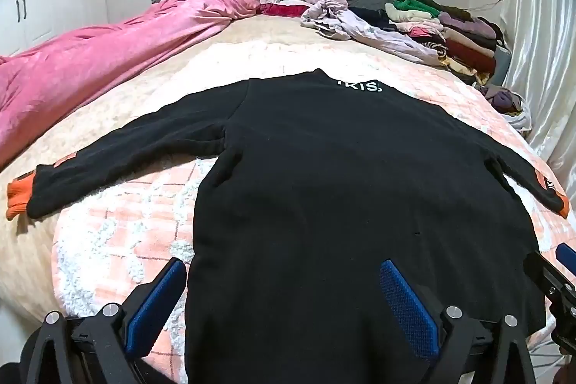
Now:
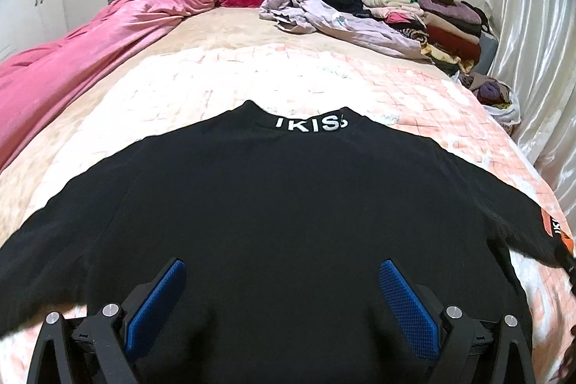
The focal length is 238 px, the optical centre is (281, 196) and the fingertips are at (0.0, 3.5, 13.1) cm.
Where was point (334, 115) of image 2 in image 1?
[374, 82]
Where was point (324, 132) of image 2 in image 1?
[367, 91]
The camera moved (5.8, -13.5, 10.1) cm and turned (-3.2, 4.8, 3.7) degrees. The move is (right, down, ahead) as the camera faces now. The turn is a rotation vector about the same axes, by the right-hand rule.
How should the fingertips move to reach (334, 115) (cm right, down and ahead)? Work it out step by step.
Match in image 1: (374, 82)
Lens distortion: too large to triangulate
Depth by eye ≈ 26.4 cm
Right of the camera ≈ 6.2 cm
Down from the camera ≈ -9.5 cm
Offset = (right, down, depth) − fingertips = (6.2, -9.5, 26.4) − (0.0, 3.5, 13.1) = (6.2, -13.0, 13.3) cm
Between the fingers? no
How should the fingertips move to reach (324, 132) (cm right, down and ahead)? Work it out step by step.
Match in image 1: (367, 91)
Lens distortion: too large to triangulate
Depth by eye ≈ 25.9 cm
Right of the camera ≈ 4.8 cm
Down from the camera ≈ -7.2 cm
Offset = (right, down, depth) − fingertips = (4.8, -7.2, 25.9) − (0.0, 3.5, 13.1) = (4.8, -10.7, 12.8) cm
Between the fingers? no
